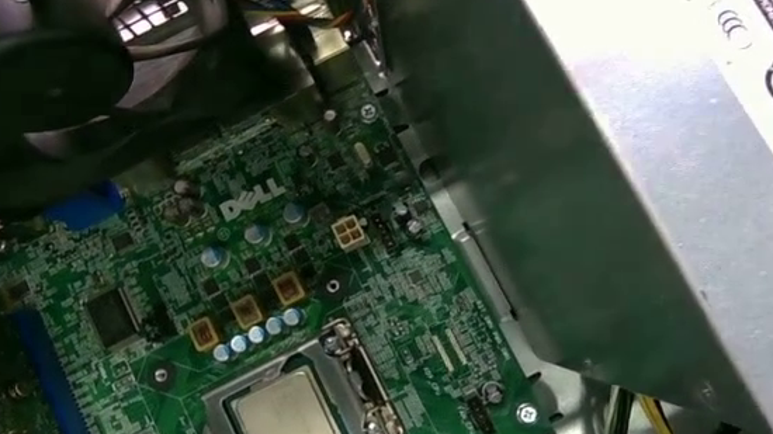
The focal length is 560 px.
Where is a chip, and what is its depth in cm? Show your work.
Pixel: (111, 313)
Edges: (102, 294), (124, 344)
Size in pixels = sqrt((124 - 102)^2 + (344 - 294)^2) = 55 px
Actual size: about 2.2 cm
Depth = focal length * actual size / size in pixels = 560 * 2.2 / 55 = 22.4 cm
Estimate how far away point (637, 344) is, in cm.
10.3
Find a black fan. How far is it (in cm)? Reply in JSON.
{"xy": [61, 103], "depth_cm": 13.2}
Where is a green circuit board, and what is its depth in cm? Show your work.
Pixel: (137, 295)
Edges: (91, 431), (456, 247)
Size in pixels = sqrt((456 - 91)^2 + (431 - 247)^2) = 409 px
Actual size: about 15.9 cm
Depth = focal length * actual size / size in pixels = 560 * 15.9 / 409 = 21.8 cm
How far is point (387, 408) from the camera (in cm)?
20.9
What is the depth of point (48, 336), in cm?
21.8
